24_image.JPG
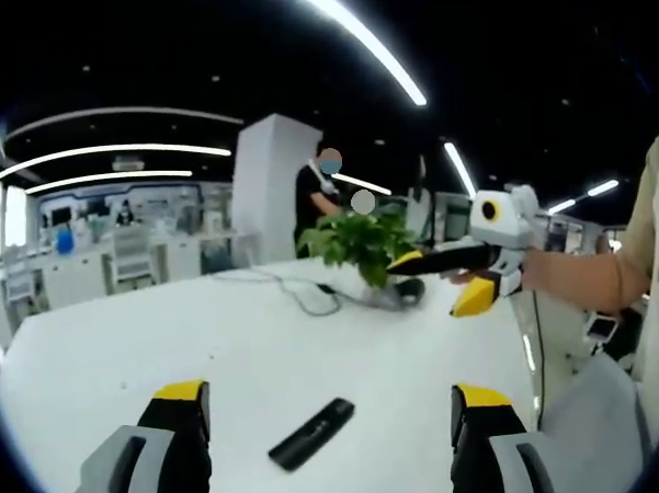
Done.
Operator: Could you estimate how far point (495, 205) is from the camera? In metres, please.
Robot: 0.223
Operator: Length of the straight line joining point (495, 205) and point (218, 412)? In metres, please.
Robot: 0.469
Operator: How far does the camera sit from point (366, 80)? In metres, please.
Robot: 2.515
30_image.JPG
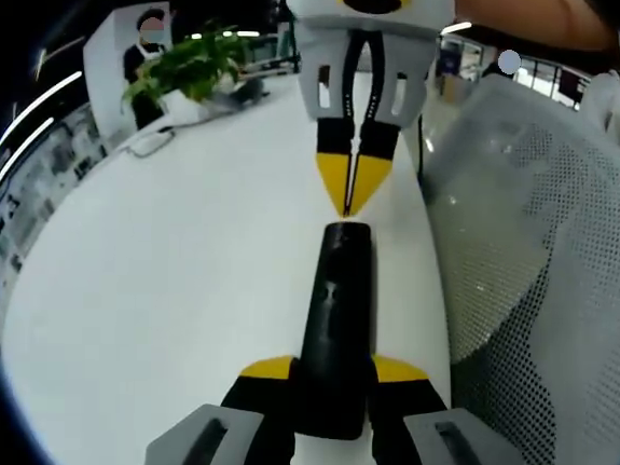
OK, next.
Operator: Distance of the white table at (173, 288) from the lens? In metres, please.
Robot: 0.173
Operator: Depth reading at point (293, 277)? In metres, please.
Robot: 0.170
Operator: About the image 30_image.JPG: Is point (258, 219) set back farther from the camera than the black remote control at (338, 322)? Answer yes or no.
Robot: yes
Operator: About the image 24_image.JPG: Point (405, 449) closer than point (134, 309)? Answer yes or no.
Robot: yes
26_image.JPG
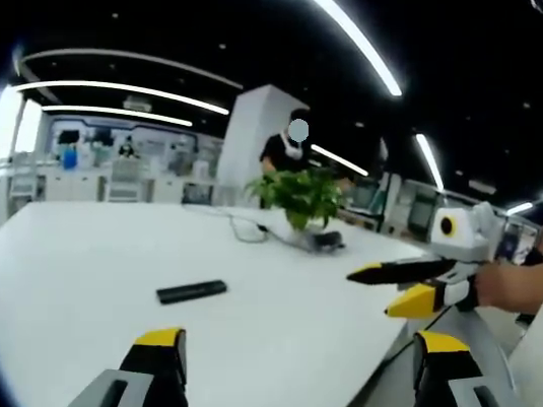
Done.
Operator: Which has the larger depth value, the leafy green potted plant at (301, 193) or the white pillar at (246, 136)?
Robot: white pillar
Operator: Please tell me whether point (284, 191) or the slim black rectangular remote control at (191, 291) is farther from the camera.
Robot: point (284, 191)
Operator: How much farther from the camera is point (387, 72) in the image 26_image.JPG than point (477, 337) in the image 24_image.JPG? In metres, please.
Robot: 1.396
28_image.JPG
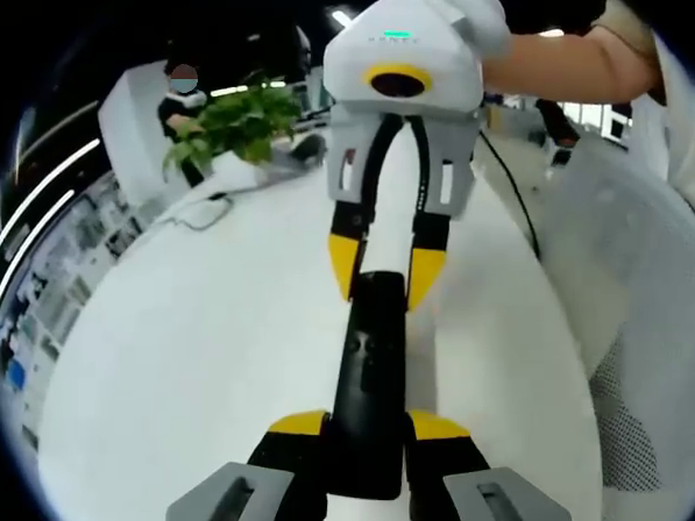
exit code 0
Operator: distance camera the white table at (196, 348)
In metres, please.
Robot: 0.231
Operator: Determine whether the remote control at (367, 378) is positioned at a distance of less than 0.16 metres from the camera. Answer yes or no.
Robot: yes
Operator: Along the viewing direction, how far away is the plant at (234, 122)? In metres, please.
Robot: 0.475
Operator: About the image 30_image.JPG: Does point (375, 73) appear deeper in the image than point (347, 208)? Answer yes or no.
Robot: no
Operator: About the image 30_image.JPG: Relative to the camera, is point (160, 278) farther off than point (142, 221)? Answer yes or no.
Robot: no
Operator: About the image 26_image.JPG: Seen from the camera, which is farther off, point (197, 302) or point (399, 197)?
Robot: point (399, 197)
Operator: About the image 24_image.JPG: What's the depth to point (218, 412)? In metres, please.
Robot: 0.250
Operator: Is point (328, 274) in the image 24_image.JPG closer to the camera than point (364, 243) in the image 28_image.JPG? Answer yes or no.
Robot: no
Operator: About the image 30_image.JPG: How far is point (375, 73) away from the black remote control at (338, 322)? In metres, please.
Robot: 0.152
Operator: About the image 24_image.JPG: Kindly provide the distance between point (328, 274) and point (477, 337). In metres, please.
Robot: 0.729
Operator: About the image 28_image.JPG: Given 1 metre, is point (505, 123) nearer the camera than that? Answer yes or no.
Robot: no
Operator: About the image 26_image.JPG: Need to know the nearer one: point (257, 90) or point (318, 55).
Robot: point (318, 55)
